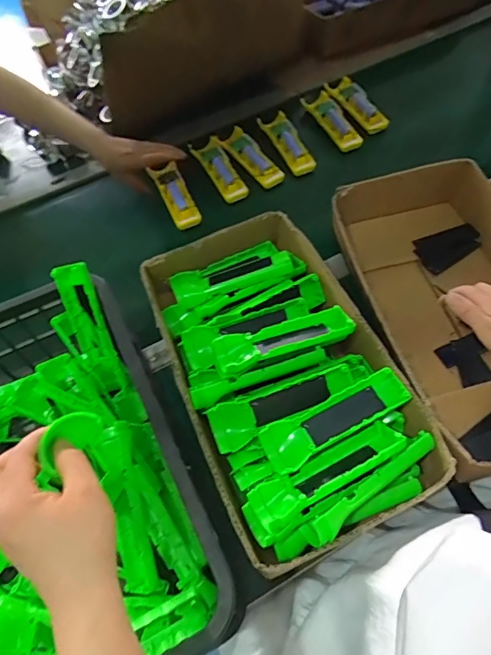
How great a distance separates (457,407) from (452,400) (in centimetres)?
1.2

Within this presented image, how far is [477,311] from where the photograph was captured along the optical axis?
1.604ft

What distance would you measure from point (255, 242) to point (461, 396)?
0.34 metres

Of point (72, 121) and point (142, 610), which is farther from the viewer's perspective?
point (72, 121)

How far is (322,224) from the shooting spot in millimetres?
853

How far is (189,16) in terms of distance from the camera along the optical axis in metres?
0.78

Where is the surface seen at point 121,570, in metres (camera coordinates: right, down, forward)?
(-0.127, 0.250, 0.465)

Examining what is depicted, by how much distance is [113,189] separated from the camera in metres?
0.81

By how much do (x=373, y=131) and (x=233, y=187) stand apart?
311mm

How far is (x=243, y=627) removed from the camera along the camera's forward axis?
491 mm

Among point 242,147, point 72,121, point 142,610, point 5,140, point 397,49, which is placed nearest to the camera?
point 142,610

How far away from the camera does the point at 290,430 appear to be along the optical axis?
1.560ft

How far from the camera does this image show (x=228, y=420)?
0.49 meters

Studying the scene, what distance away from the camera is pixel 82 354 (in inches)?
21.65

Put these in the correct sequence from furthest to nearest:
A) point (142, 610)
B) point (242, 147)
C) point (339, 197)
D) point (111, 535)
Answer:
point (242, 147)
point (339, 197)
point (142, 610)
point (111, 535)

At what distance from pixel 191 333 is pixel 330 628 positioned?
1.111ft

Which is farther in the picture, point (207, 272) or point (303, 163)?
point (303, 163)

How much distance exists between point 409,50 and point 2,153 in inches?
40.83

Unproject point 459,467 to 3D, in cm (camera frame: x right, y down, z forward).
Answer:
(21.6, 14.1, 45.6)

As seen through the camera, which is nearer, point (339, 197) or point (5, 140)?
point (339, 197)

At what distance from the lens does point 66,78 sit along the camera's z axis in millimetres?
954

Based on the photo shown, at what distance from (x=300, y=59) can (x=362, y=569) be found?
3.548ft

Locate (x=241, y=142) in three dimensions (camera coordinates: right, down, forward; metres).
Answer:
(-0.008, -0.350, 0.859)
